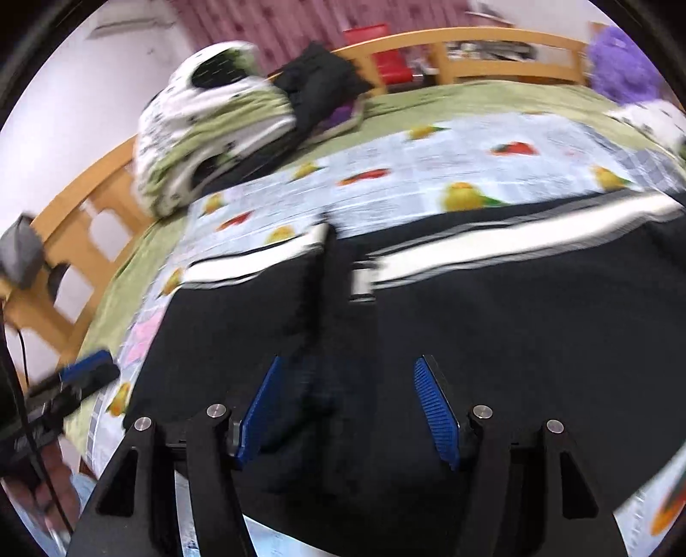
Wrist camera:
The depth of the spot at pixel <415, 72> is 48.5 inches.
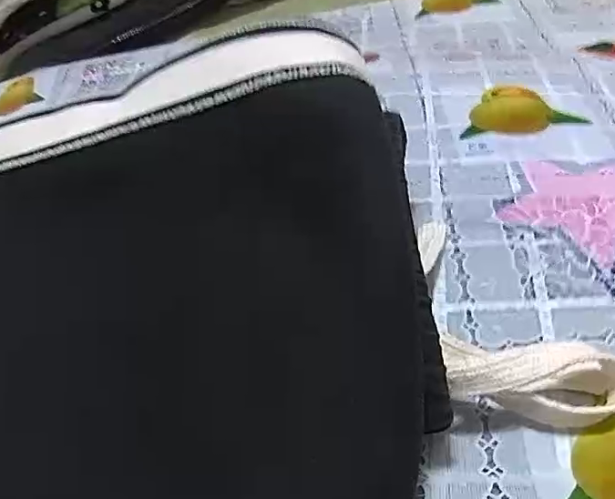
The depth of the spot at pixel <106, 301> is 7.3 inches.
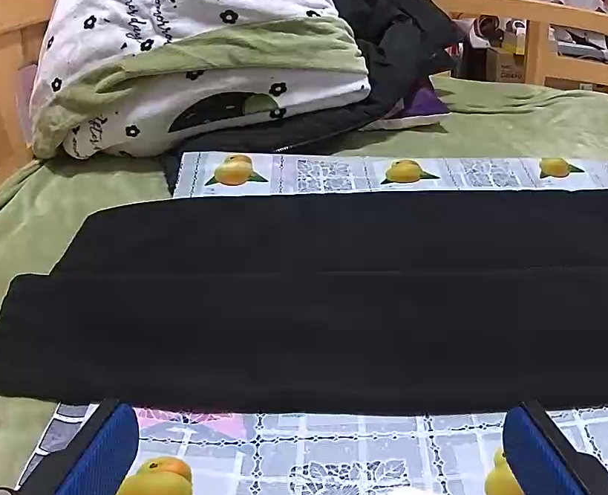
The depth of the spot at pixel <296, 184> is 25.1 inches.
